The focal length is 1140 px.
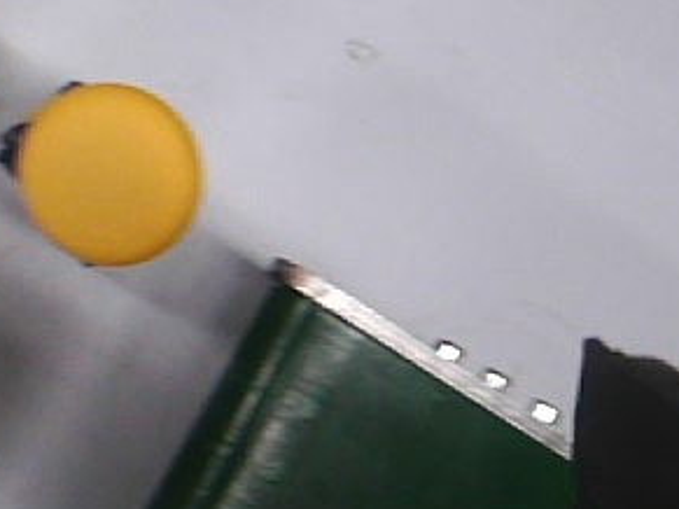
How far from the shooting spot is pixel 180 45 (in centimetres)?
31.0

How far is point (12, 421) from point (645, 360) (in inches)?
8.53

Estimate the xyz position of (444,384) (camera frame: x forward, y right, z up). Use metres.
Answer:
(0.264, 0.024, -0.029)

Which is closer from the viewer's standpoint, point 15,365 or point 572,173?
point 15,365

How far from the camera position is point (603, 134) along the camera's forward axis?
35.4 cm

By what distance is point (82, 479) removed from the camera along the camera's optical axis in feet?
0.993

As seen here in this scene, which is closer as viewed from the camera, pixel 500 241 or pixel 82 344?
pixel 82 344

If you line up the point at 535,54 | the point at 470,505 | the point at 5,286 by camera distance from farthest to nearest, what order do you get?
the point at 535,54 > the point at 5,286 > the point at 470,505

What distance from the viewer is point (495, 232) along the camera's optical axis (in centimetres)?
34.2

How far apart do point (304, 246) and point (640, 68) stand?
0.122m

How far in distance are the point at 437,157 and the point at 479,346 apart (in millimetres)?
57

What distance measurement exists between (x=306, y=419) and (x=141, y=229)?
56 millimetres

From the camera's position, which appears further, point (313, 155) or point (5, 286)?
point (313, 155)

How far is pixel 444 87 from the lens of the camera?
0.336 meters

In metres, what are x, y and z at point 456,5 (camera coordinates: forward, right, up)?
(0.337, 0.035, 0.074)

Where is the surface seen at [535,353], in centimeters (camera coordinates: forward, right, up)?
(34.7, 5.8, -2.9)

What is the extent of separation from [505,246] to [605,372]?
22.7 cm

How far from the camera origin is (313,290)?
0.255 metres

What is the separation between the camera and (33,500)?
0.980 feet

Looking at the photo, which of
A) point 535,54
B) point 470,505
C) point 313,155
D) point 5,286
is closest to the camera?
point 470,505

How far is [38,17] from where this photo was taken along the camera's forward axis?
298 mm

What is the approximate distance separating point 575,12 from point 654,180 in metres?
0.057

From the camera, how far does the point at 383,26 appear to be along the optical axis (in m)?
0.330
